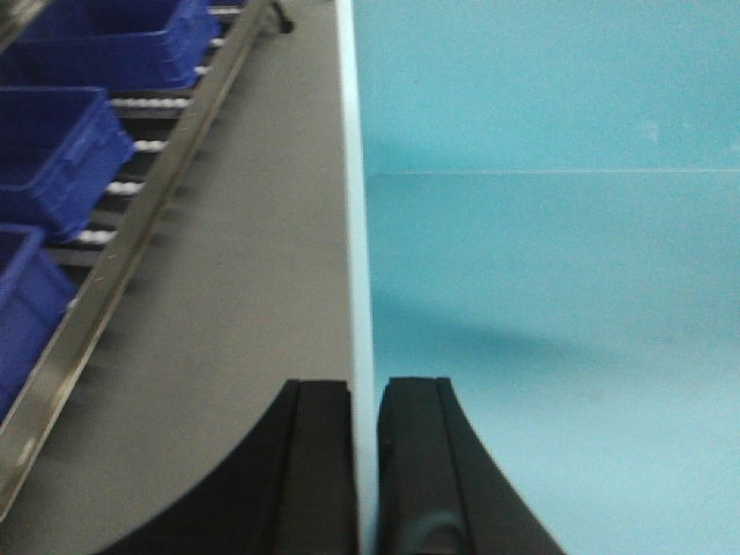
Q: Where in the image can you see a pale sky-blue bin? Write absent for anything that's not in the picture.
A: [544, 232]
